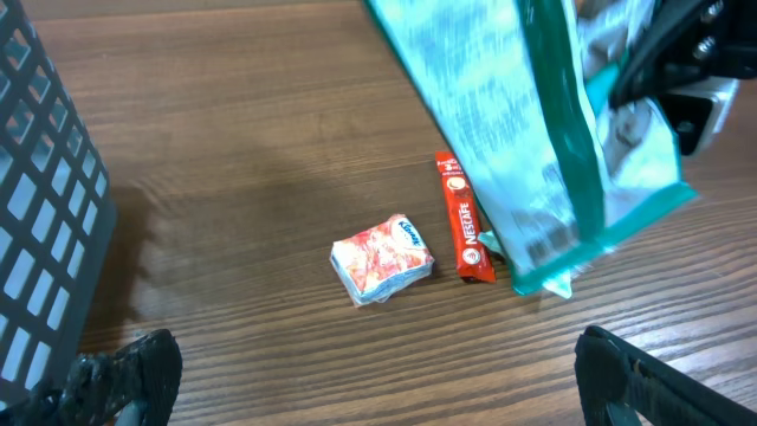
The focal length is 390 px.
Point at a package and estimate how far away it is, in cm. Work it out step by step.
Position in the image: (382, 259)
Edge pixels: (343, 281), (420, 238)
Span in the image = √((420 − 343)² + (281 − 238)²) = 88 px
Real span ≈ 7.1 cm
Distance from the camera = focal length × real span / span in the image = 390 × 7.1 / 88 = 31.5 cm
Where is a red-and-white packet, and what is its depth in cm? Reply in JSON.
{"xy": [474, 264], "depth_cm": 32.2}
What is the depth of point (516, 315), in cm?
31.3
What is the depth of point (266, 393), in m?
0.266
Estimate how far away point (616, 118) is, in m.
0.217
